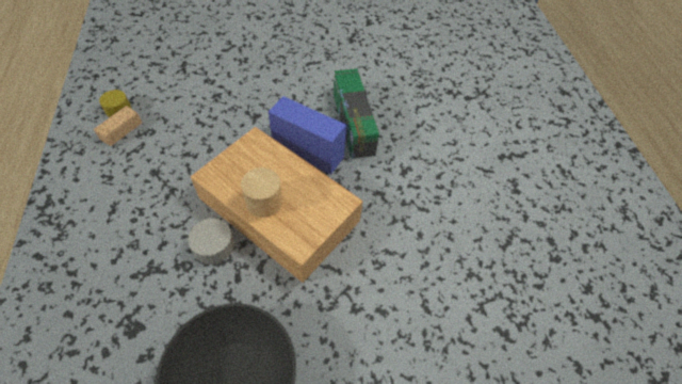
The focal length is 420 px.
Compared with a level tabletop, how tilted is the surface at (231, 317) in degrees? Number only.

61

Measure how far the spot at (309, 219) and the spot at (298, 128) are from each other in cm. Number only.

11.8

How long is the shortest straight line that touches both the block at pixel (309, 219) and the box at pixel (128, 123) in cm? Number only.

15.0

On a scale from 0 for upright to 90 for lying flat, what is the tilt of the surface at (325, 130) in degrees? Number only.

89

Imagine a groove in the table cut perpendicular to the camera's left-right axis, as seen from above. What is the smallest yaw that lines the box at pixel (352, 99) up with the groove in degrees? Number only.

15

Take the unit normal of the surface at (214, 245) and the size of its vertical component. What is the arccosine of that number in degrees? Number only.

1

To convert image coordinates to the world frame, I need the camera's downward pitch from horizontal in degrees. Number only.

56

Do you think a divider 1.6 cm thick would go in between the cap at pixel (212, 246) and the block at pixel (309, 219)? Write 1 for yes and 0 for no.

0

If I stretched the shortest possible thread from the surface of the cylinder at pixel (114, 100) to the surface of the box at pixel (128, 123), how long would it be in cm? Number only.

0.6

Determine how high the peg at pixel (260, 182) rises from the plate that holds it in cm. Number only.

3.6

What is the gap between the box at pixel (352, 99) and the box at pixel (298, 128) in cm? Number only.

0.9

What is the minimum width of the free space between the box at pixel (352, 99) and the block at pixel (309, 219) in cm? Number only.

6.7

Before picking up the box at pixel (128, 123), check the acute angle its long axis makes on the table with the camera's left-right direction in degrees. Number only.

55

